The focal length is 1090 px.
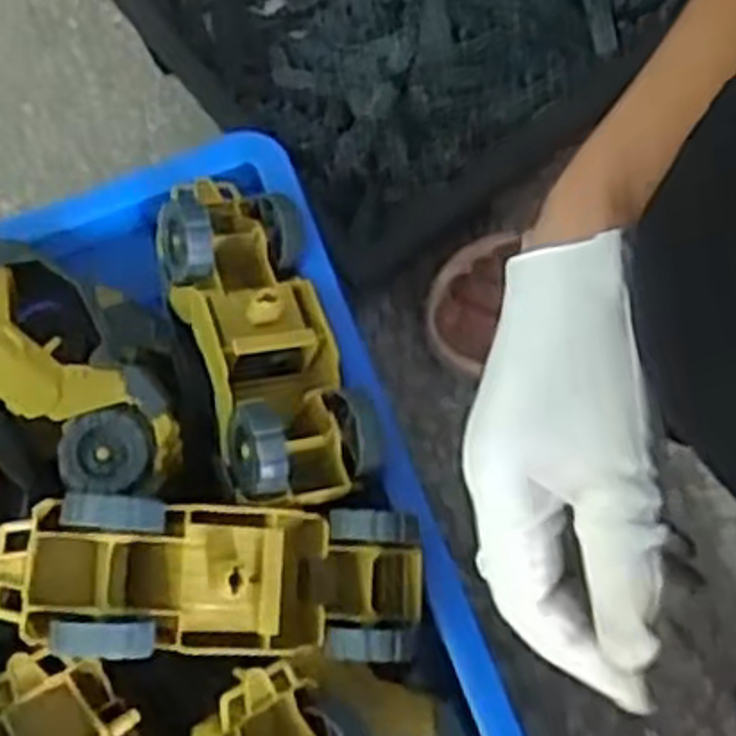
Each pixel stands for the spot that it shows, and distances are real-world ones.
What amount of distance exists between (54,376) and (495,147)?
281 mm

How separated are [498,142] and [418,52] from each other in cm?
7.2

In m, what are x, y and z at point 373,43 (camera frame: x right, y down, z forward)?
(0.003, -0.197, 0.644)

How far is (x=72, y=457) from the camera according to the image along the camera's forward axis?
46.9 cm

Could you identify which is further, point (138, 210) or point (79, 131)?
point (79, 131)

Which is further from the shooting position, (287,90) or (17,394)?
(287,90)

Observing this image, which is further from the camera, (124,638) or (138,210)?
(138,210)

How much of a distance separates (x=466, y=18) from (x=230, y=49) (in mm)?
153

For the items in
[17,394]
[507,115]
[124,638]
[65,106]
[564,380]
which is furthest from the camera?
[65,106]

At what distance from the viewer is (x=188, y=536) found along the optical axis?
0.446m

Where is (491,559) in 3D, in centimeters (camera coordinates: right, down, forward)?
(3.9, 6.0, 35.6)

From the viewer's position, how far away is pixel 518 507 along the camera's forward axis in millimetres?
346

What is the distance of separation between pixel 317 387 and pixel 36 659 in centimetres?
16.1

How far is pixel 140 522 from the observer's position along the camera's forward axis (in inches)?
16.77

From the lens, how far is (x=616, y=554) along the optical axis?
33.4 cm

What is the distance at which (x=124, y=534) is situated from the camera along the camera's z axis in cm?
42.9

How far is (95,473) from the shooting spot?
1.542 ft

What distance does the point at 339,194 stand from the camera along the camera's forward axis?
0.608 metres

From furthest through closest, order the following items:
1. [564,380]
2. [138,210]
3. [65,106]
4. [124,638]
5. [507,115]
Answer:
[65,106]
[507,115]
[138,210]
[124,638]
[564,380]

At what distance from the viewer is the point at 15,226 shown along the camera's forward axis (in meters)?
0.537

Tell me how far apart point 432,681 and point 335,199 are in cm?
26.1

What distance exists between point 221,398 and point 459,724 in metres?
0.176

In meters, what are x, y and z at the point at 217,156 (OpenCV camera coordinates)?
(-0.077, -0.107, 0.544)
